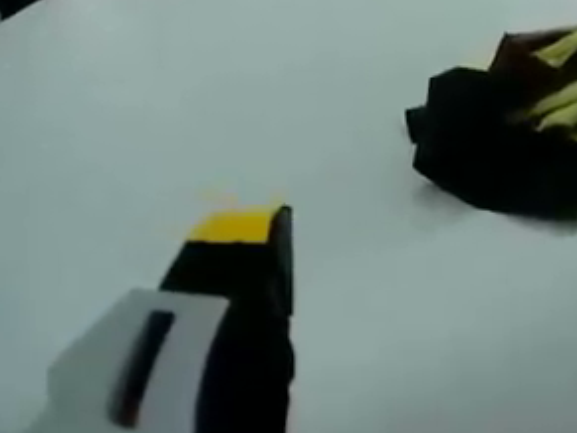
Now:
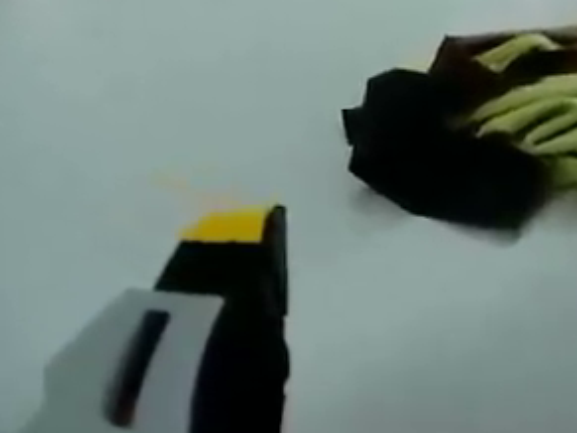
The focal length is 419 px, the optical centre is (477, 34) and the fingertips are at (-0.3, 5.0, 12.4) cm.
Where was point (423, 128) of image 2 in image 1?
[484, 124]
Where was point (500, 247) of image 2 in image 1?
[560, 238]
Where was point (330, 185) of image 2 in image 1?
[393, 183]
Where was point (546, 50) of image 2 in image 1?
out of view
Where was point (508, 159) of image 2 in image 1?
[567, 152]
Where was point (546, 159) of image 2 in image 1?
out of view
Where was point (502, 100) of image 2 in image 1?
[561, 94]
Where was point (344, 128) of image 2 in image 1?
[407, 127]
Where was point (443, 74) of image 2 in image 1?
[503, 71]
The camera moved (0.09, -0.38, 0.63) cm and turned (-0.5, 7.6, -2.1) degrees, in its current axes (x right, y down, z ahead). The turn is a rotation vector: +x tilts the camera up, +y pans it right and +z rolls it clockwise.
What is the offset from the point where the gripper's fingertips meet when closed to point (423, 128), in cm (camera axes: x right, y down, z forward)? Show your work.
Match in image 1: (484, 124)
Lens distortion: small
With the camera's turn undone = (484, 124) rotated by (0.5, -7.6, 2.1) degrees = (425, 120)
Disparity in y = 120 - 128 = -8 px, too small to triangulate
Depth ≈ 22.9 cm
Right of the camera = (x - centre x) × depth / focal length = (423 - 477) × 22.9 / 419 = -3.0 cm
Down from the camera = (y - centre y) × depth / focal length = (128 - 34) × 22.9 / 419 = 5.1 cm
From the fingertips = (right, down, depth) - fingertips = (-3.0, 5.1, 22.9) - (-0.3, 5.0, 12.4) = (-2.7, 0.1, 10.5) cm
If I closed now, would that point be between the fingertips? no
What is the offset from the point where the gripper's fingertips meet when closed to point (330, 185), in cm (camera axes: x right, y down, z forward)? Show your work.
Match in image 1: (393, 183)
Lens distortion: too large to triangulate
Depth ≈ 23.2 cm
Right of the camera ≈ -9.0 cm
Down from the camera ≈ 9.2 cm
From the fingertips = (right, down, depth) - fingertips = (-9.0, 9.2, 23.2) - (-0.3, 5.0, 12.4) = (-8.7, 4.2, 10.8) cm
If I closed now, would that point be between the fingertips? no
